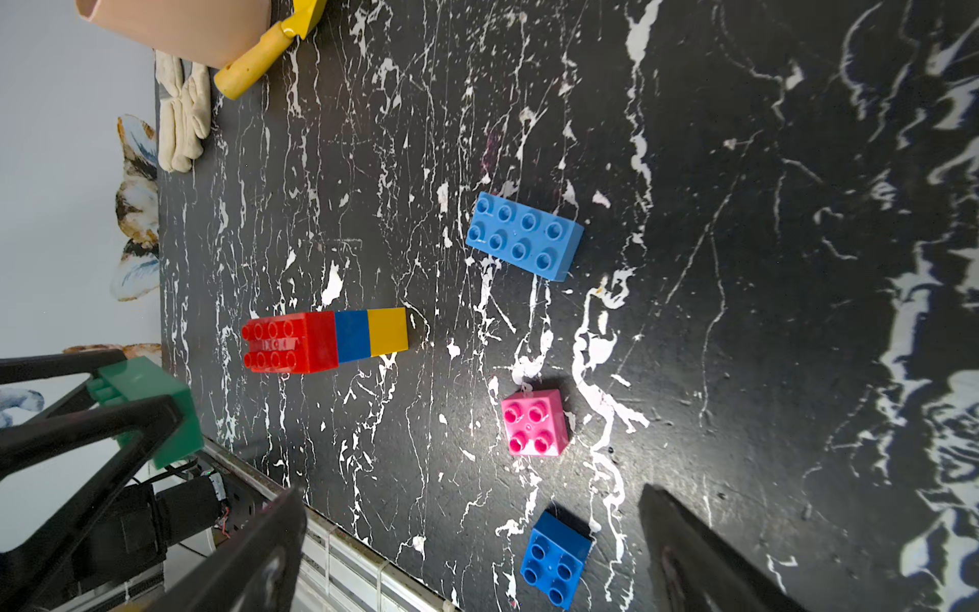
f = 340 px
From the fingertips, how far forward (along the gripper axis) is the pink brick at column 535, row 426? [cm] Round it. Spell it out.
Nine centimetres
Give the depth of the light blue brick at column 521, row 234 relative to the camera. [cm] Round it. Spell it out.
Twenty centimetres
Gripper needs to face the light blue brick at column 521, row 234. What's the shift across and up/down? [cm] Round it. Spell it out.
Right: two centimetres; up: four centimetres
